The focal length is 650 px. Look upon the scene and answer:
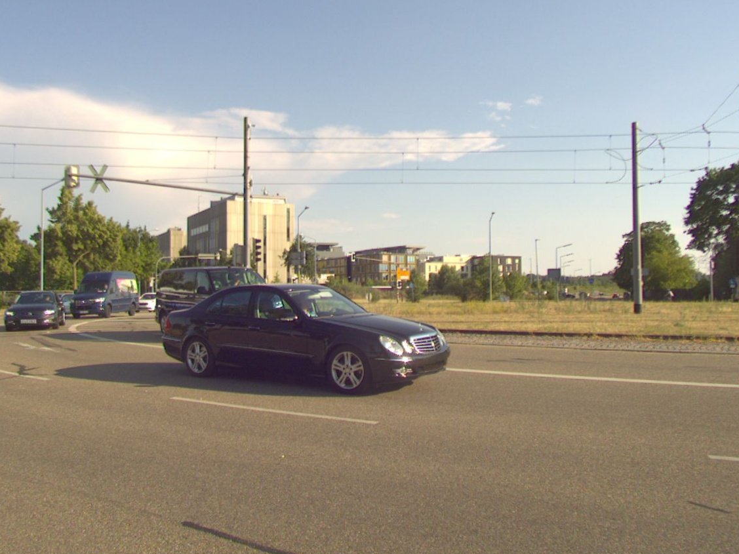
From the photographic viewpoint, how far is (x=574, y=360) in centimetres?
1283

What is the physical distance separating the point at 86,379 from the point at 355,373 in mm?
4774

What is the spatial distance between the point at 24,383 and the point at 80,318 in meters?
25.9

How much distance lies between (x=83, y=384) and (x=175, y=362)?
142 centimetres

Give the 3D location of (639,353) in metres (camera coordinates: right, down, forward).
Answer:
(5.32, 1.49, 13.65)

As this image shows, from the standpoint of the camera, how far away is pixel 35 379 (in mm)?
10399

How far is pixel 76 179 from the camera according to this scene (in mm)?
26436

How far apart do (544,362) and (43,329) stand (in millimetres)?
18529

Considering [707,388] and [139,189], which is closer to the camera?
[707,388]

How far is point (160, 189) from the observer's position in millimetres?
27224

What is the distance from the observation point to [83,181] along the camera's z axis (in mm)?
26242

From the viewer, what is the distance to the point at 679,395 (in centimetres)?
867

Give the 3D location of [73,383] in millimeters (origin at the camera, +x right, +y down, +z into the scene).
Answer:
(-4694, 1648, 9959)

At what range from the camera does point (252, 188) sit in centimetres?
2847

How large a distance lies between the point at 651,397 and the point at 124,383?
7.50m

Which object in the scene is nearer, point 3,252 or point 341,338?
point 341,338

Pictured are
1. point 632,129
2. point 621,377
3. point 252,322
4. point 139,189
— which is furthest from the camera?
point 632,129

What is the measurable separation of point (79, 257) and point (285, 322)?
161ft

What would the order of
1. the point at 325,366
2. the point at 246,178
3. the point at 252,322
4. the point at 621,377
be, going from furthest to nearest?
the point at 246,178
the point at 621,377
the point at 252,322
the point at 325,366

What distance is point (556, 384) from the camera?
9771mm

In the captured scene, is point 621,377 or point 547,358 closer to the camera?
point 621,377

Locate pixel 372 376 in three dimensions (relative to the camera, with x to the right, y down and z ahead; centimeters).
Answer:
(2, 127, 866)

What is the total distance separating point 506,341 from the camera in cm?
1632
